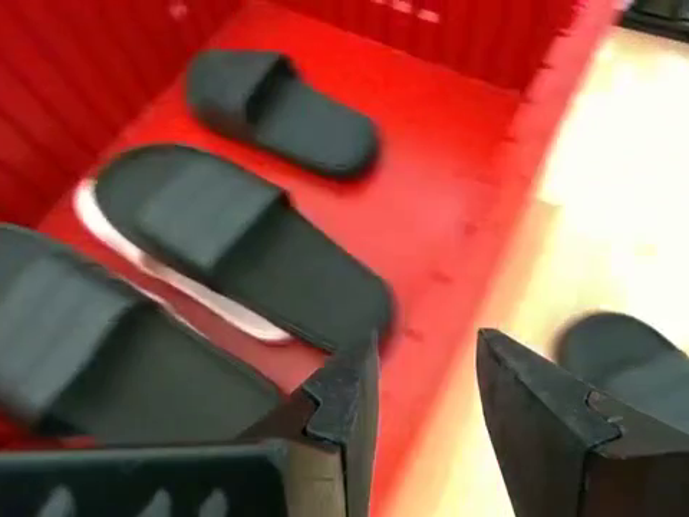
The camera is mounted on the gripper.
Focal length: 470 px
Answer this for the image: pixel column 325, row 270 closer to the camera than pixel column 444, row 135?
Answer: yes
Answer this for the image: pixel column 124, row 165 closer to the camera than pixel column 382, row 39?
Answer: yes
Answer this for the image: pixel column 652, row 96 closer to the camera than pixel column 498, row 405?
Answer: no
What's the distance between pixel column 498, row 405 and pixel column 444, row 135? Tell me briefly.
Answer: approx 43.9 centimeters
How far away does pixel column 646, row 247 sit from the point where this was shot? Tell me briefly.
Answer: Close to 41.2 centimeters.
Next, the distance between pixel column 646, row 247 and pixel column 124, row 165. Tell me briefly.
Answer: My estimate is 46.1 centimeters.
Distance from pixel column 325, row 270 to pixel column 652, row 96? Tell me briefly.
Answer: 41.9 centimeters or so.
